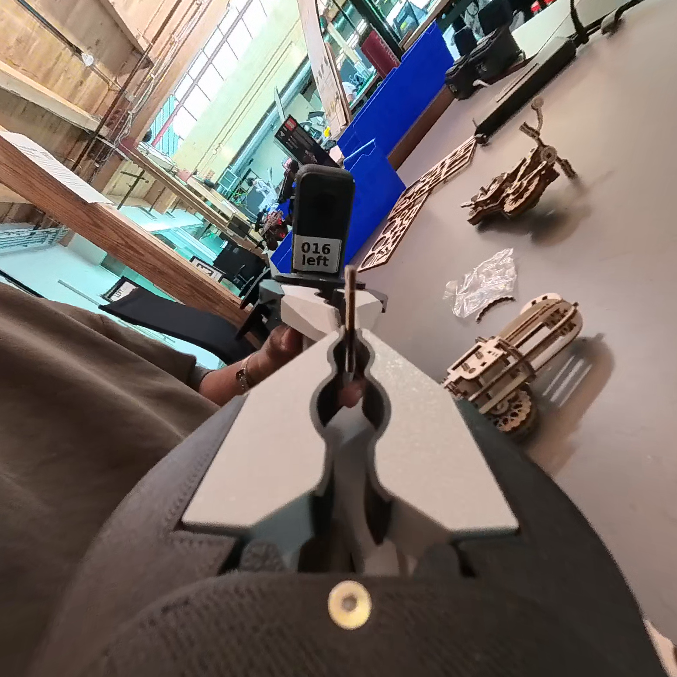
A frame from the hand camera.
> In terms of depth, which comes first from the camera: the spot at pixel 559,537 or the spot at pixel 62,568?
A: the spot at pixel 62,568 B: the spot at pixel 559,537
B
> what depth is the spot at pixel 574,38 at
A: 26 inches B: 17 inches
B
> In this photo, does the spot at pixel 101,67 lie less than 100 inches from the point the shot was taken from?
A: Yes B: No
B
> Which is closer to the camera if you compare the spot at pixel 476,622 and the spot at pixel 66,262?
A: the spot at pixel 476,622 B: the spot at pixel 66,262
A
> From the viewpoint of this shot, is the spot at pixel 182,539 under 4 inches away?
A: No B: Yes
B
